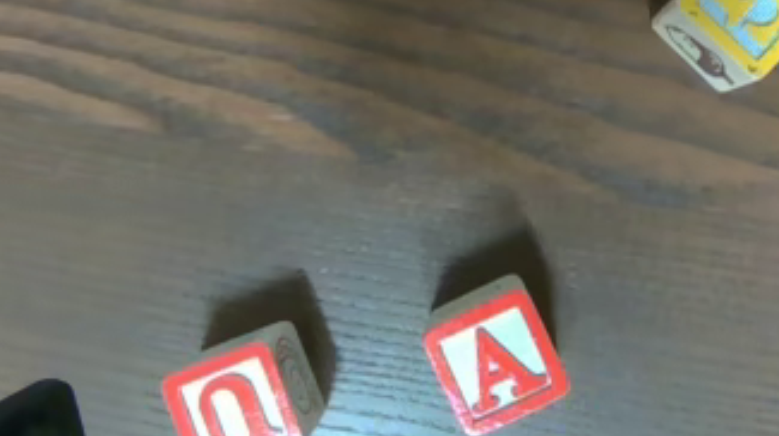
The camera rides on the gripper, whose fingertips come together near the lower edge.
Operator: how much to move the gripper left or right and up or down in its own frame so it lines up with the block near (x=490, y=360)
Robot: Right: 0.4 inches / down: 2.5 inches
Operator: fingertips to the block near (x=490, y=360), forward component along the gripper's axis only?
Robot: 3.3 inches
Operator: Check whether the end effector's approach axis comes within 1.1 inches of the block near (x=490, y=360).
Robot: No
